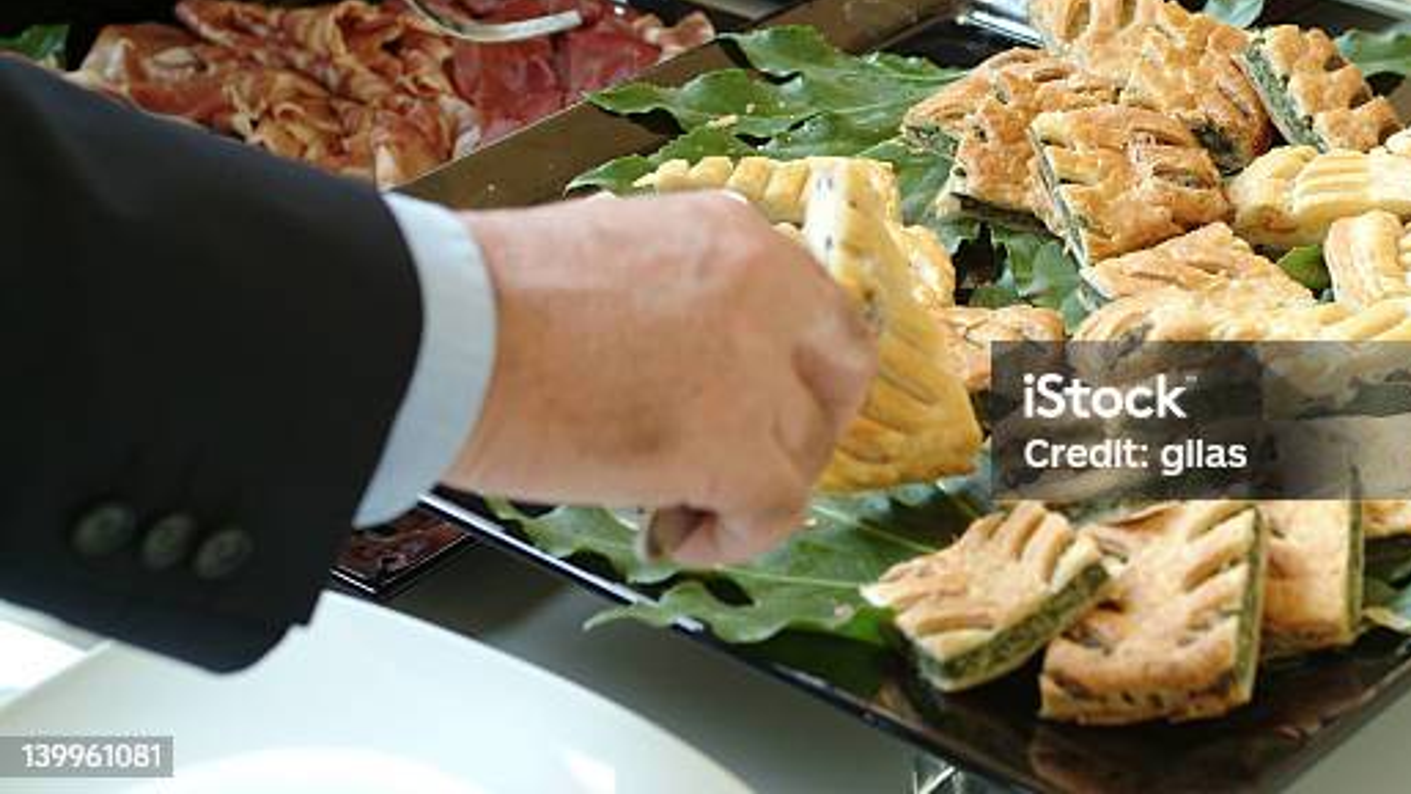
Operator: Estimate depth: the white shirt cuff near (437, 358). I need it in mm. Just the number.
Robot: 860
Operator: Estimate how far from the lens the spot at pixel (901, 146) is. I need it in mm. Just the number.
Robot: 1222
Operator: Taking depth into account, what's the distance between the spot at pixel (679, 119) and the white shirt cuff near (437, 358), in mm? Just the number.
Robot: 393
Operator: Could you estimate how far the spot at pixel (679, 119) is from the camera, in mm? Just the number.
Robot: 1245
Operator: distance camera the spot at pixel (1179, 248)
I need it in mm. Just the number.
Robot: 1124
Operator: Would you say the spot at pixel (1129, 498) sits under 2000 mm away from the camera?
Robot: Yes.
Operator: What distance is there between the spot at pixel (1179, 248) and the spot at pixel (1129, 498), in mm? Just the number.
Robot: 123
